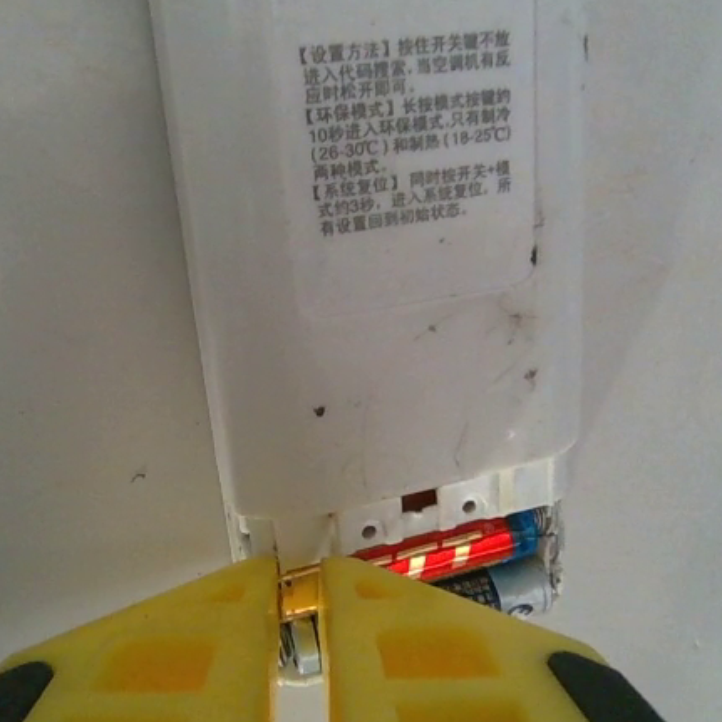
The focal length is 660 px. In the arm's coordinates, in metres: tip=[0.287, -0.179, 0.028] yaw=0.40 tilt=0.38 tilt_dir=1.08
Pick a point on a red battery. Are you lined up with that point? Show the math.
Red battery: at (448, 546)
Where the gripper would land: (300, 589)
Error right in the picture ≈ 0.022 m
Error up in the picture ≈ 0.004 m
Picture right, in the arm's axes = (cos(yaw), sin(yaw)) = (cos(0.40), sin(0.40)) = (0.921, 0.389)
Picture up, in the arm's axes = (-sin(yaw), cos(yaw)) = (-0.389, 0.921)
Move = error right · picture right + error up · picture up = 0.022 · (0.921, 0.389) + 0.004 · (-0.389, 0.921) = (0.019, 0.012) m
New position = tip + move = (0.287, -0.179) + (0.019, 0.012) = (0.306, -0.167) m
Distance to move = √(0.019² + 0.012²) = 0.022 m
Lined up (within 0.02 m)? 0.022 ≥ 0.02, so no
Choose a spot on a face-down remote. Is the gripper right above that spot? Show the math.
Face-down remote: at (389, 280)
Where the gripper would land: (300, 589)
Error right in the picture ≈ 0.010 m
Error up in the picture ≈ 0.044 m
Picture right, in the arm's axes = (cos(yaw), sin(yaw)) = (cos(0.40), sin(0.40)) = (0.921, 0.389)
Picture up, in the arm's axes = (-sin(yaw), cos(yaw)) = (-0.389, 0.921)
Move = error right · picture right + error up · picture up = 0.010 · (0.921, 0.389) + 0.044 · (-0.389, 0.921) = (-0.008, 0.044) m
New position = tip + move = (0.287, -0.179) + (-0.008, 0.044) = (0.279, -0.135) m
Distance to move = √((-0.008)² + 0.044²) = 0.045 m
Lined up (within 0.02 m)? 0.045 ≥ 0.02, so no
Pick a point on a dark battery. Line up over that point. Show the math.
Dark battery: at (506, 583)
Where the gripper would land: (300, 589)
Error right in the picture ≈ 0.033 m
Error up in the picture ≈ -0.005 m
Picture right, in the arm's axes = (cos(yaw), sin(yaw)) = (cos(0.40), sin(0.40)) = (0.921, 0.389)
Picture up, in the arm's axes = (-sin(yaw), cos(yaw)) = (-0.389, 0.921)
Move = error right · picture right + error up · picture up = 0.033 · (0.921, 0.389) + (-0.005) · (-0.389, 0.921) = (0.032, 0.008) m
New position = tip + move = (0.287, -0.179) + (0.032, 0.008) = (0.319, -0.171) m
Distance to move = √(0.032² + 0.008²) = 0.033 m
Already lined up (within 0.02 m)? 0.033 ≥ 0.02, so no
